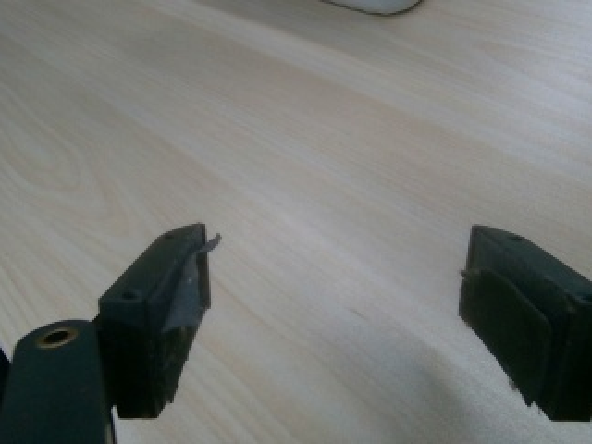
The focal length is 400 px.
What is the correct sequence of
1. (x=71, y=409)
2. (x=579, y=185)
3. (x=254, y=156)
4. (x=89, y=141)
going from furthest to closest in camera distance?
(x=89, y=141)
(x=254, y=156)
(x=579, y=185)
(x=71, y=409)

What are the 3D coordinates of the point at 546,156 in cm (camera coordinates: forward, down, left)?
(16.8, -2.8, -10.6)

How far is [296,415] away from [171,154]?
0.136m

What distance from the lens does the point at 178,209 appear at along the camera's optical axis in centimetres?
18.2

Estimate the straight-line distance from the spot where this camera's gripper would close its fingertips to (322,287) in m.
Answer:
0.044

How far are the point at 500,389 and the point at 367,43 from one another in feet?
0.612

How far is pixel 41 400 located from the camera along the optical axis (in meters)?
0.054

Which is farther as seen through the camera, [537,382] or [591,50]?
[591,50]

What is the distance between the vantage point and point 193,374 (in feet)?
0.464

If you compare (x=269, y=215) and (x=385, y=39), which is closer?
(x=269, y=215)

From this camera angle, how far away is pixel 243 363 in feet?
0.463

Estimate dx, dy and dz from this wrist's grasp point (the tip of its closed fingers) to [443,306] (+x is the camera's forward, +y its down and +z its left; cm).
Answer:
(2.9, 2.3, -4.2)

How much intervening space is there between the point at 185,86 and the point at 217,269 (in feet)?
0.400

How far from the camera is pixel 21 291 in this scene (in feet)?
0.561

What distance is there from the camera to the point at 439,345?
135 mm

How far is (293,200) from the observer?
176mm

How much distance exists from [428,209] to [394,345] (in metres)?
0.057

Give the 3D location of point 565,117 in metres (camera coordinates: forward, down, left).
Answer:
(0.178, -0.047, -0.121)

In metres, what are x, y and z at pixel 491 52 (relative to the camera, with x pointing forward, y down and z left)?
(0.208, -0.088, -0.102)

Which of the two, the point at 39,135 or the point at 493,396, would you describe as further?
the point at 39,135

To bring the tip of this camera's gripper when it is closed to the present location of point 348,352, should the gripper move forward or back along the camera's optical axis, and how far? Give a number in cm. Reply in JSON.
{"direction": "forward", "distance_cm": 2.5}

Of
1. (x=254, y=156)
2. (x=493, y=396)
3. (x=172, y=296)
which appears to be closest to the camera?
(x=172, y=296)

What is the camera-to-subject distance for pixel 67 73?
0.256 m

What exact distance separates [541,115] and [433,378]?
0.130 metres

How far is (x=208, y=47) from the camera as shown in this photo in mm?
248

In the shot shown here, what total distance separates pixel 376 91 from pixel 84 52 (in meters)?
0.196

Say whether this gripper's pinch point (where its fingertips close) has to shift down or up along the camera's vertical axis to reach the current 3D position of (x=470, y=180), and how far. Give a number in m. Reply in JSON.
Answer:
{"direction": "up", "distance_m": 0.024}
